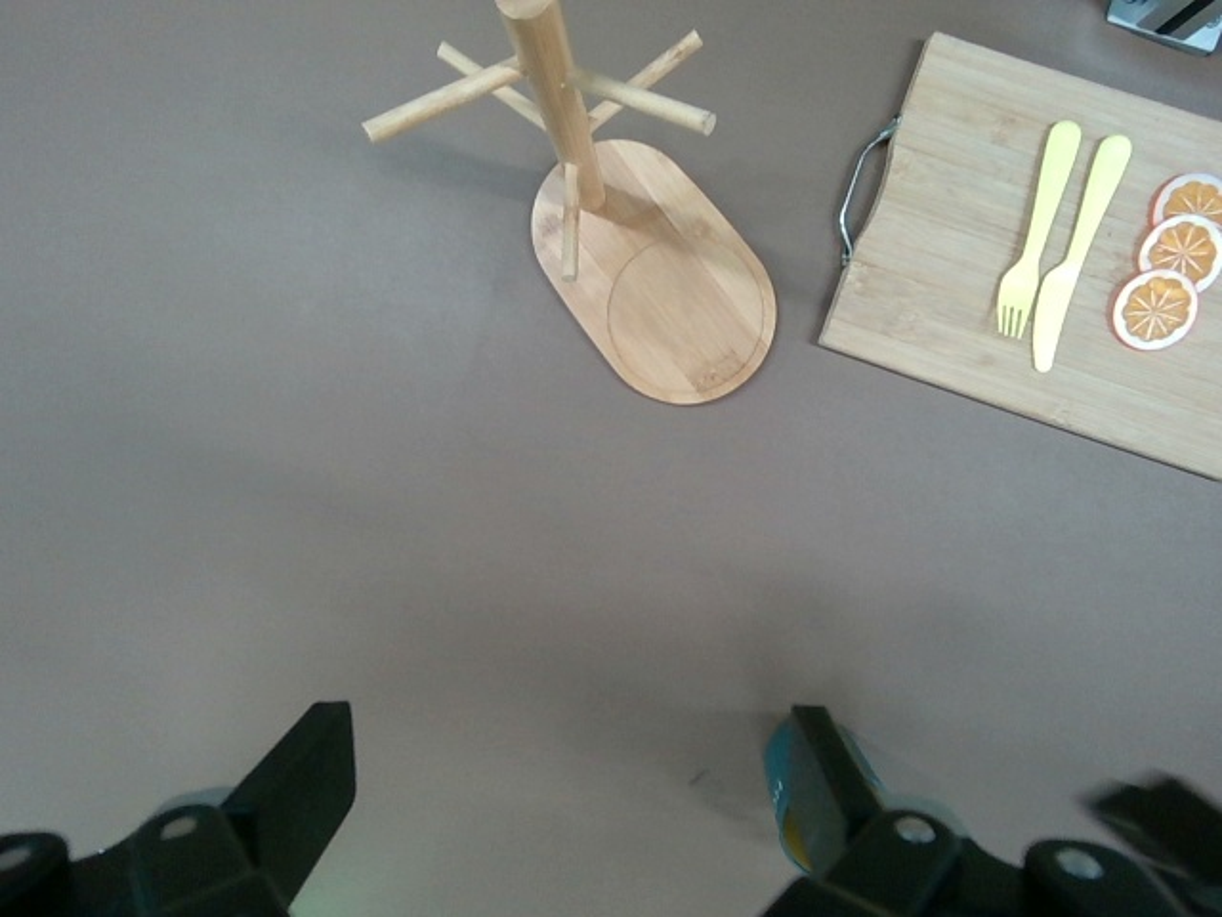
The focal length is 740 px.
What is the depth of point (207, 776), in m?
0.626
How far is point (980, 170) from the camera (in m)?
0.543
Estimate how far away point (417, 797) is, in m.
0.616
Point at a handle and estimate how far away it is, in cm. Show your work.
Location: (1066, 134)
Endpoints: (1034, 255), (1068, 122)
Size in the image = sqrt((1068 - 1034)**2 + (255 - 122)**2) = 137 px
Actual size ~ 9.8 cm
Depth = focal length * actual size / size in the image = 740 * 9.8 / 137 = 52.9 cm
